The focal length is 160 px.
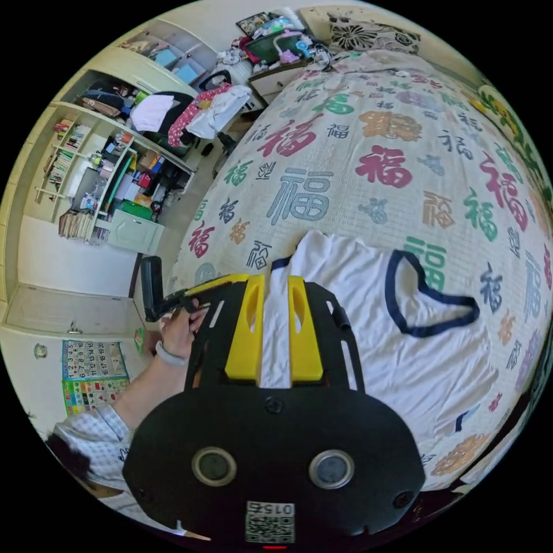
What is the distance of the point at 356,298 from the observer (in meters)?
0.223

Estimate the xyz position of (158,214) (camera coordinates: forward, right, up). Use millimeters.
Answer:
(1551, -1436, 796)

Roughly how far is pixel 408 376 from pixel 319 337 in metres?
0.227

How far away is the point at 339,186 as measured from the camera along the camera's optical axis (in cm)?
25.6

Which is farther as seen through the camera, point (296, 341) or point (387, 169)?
point (387, 169)

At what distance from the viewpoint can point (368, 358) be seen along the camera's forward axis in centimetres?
20.0

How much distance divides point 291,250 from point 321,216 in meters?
0.079

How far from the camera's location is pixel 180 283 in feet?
1.413

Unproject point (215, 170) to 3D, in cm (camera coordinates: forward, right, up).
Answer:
(102.3, -47.9, 84.1)

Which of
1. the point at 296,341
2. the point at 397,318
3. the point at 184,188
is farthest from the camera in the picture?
the point at 184,188

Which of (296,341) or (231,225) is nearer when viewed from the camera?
(296,341)

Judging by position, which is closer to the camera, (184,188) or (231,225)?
(231,225)

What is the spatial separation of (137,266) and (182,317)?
222.6cm

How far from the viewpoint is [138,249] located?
1.265 m

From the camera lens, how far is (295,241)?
0.282m

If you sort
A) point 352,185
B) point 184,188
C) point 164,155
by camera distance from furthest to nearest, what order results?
1. point 184,188
2. point 164,155
3. point 352,185

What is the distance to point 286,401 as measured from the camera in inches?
1.80

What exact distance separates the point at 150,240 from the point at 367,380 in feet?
6.329

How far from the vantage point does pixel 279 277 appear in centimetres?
28.6

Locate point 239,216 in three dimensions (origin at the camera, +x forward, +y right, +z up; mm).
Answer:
(356, -90, 149)

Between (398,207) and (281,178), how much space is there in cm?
24.2

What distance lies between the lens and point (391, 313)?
0.638 ft

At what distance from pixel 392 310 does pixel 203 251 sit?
43.7cm
